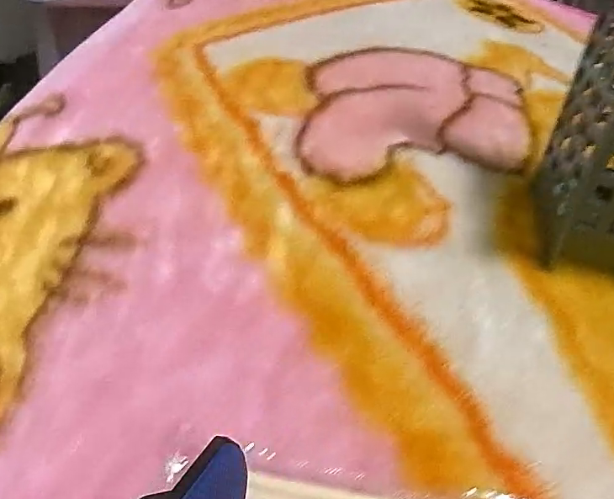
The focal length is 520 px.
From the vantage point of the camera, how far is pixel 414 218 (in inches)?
8.54

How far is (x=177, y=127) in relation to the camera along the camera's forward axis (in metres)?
0.253

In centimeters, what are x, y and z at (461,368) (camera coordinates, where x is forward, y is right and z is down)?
(16.5, 5.1, 4.0)

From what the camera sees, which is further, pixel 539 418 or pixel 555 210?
pixel 555 210

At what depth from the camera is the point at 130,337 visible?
16.7 cm

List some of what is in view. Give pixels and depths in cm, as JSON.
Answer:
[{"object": "pink cartoon blanket", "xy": [71, 290], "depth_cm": 17.8}]

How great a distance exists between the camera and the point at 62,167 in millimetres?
227

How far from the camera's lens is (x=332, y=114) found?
27.1cm

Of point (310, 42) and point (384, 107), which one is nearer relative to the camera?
point (384, 107)

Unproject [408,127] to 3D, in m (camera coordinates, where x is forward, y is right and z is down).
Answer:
(0.269, 0.052, -0.066)

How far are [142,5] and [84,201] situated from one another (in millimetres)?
241

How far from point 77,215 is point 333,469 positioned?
14.6 centimetres

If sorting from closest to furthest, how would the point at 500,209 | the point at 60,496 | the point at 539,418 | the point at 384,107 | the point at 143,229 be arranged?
1. the point at 60,496
2. the point at 539,418
3. the point at 143,229
4. the point at 500,209
5. the point at 384,107

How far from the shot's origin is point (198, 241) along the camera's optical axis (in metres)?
0.198

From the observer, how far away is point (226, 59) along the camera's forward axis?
0.310 metres

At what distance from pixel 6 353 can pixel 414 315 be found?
0.148m

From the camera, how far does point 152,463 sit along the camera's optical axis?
5.37 inches

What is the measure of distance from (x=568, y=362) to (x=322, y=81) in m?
0.210
